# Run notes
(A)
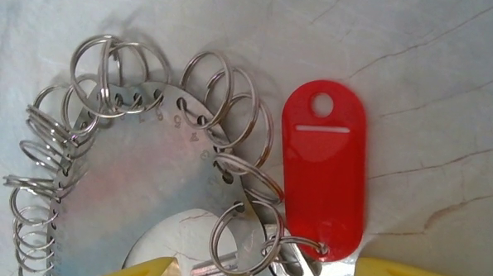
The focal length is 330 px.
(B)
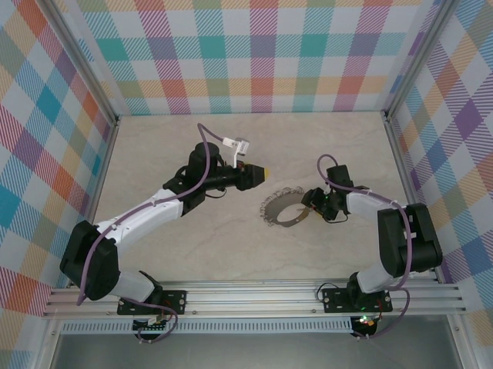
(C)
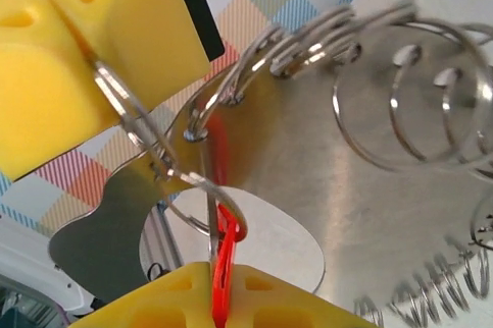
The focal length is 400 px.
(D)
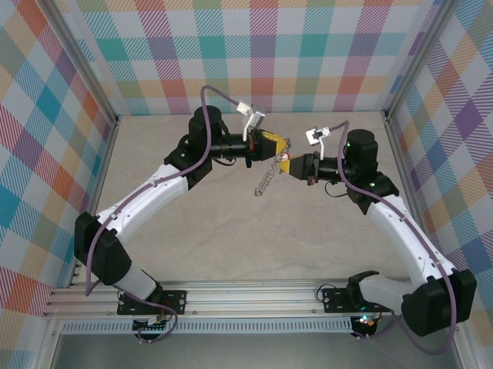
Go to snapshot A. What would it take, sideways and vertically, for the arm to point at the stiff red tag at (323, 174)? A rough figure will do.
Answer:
Right: 1 cm and up: 3 cm.
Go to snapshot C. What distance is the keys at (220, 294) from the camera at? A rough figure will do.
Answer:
7 cm.
